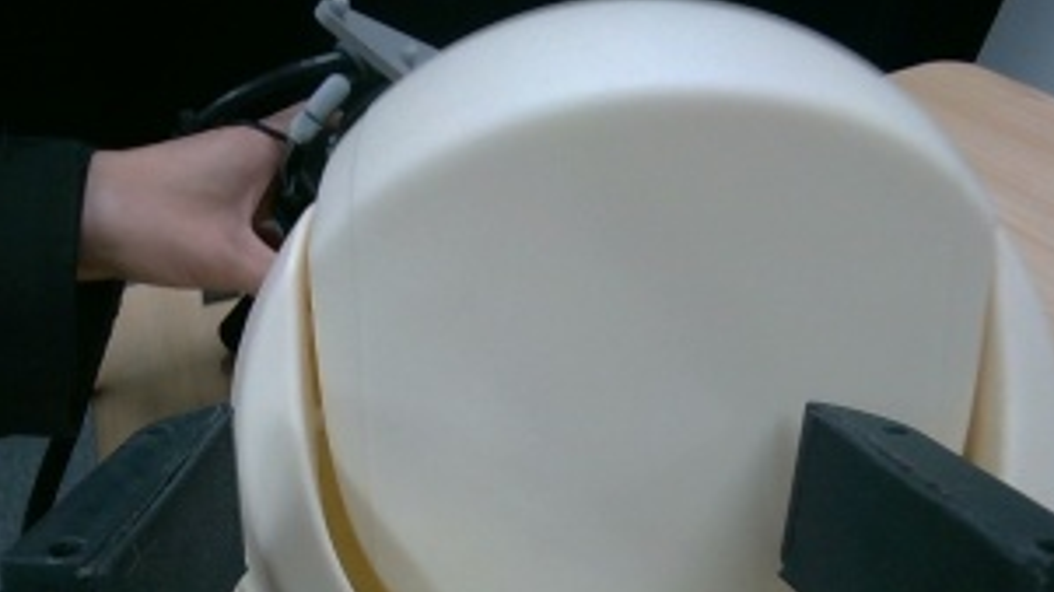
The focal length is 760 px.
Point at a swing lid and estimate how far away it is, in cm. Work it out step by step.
Position in the image: (621, 327)
Edges: (316, 362), (978, 362)
Apparent size = 978 - 316 = 662 px
True size ~ 9.1 cm
Depth = focal length * true size / apparent size = 760 * 9.1 / 662 = 10.4 cm
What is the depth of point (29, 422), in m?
0.271
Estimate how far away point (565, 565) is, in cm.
11.0
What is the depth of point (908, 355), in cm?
10.3
